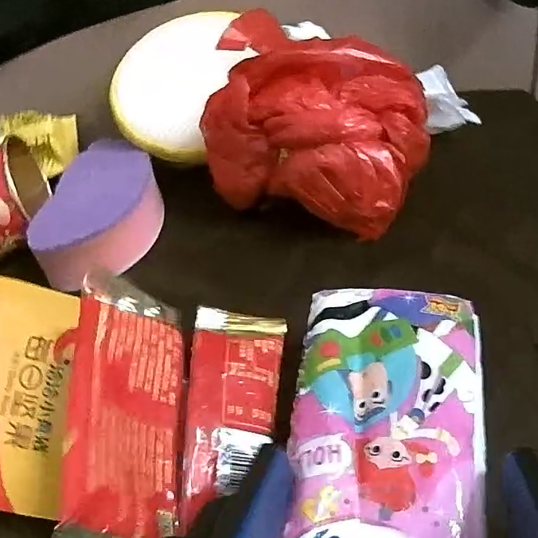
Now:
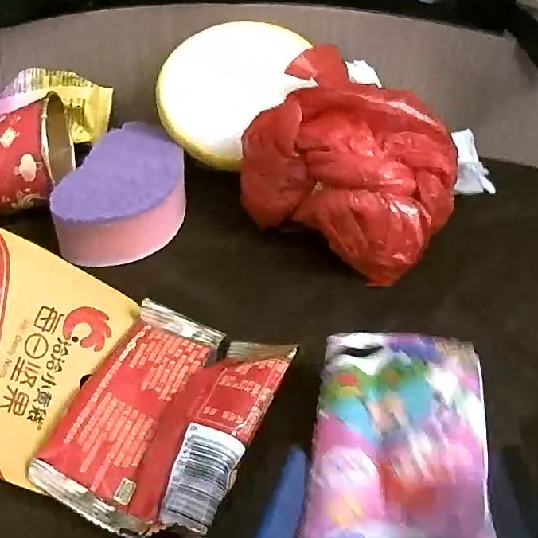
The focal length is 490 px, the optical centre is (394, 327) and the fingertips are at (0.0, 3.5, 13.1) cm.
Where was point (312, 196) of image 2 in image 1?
[279, 166]
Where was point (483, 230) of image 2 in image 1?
[470, 161]
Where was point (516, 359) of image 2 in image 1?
[526, 283]
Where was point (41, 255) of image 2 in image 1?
[24, 289]
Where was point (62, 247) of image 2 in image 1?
[49, 279]
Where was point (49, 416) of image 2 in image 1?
[53, 443]
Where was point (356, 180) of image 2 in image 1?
[316, 136]
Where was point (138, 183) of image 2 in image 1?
[109, 196]
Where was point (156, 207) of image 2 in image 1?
[130, 214]
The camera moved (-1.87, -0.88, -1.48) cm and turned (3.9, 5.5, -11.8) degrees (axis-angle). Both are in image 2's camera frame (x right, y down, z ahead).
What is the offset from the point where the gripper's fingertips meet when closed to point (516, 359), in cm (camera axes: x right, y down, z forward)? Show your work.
Match in image 1: (526, 283)
Lens distortion: small
Without the rotation = (526, 283) rotated by (-3.9, -5.5, 11.8) degrees = (479, 339)
Parallax in x = 479 - 516 = -37 px
Pixels from centre = 479 - 394 = 85 px
Depth = (focal length · move right - pixels from centre · move ahead) / parallax = (490 · (-1.87) - 85 · (-1.48)) / (-37) = (-916.3 - (-125.8)) / (-37) = -790.5 / (-37) = 21.4 cm
Right of the camera = (x - centre x) · depth / focal length = (516 - 394) · 21.4 / 490 = 5.3 cm
Down from the camera = (y - centre y) · depth / focal length = (359 - 327) · 21.4 / 490 = 1.4 cm
From the fingertips = (right, down, depth) - fingertips = (5.3, 1.4, 21.4) - (0.0, 3.5, 13.1) = (5.3, -2.1, 8.3) cm
Is that point where the fingertips would close? no
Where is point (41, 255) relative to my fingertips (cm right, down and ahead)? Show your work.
Match in image 1: (24, 289)
Lens distortion: too large to triangulate
Depth ≈ 16.3 cm
Right of the camera ≈ -14.6 cm
Down from the camera ≈ -2.9 cm
From the fingertips = (right, down, depth) - fingertips = (-14.6, -2.9, 16.3) - (0.0, 3.5, 13.1) = (-14.6, -6.4, 3.2) cm
Is that point where the fingertips would close? no
